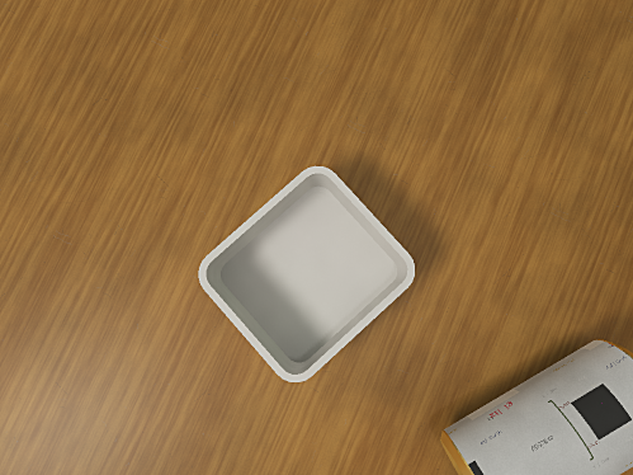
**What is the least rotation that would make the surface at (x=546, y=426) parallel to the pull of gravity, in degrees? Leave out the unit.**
54

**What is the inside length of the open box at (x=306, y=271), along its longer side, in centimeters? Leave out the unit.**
9.7

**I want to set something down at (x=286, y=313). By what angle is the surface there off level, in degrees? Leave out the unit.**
0

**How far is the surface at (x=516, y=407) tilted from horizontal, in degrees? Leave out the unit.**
68

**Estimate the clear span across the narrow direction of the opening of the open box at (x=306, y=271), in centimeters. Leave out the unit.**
8.6

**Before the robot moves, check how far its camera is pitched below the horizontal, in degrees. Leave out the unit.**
85

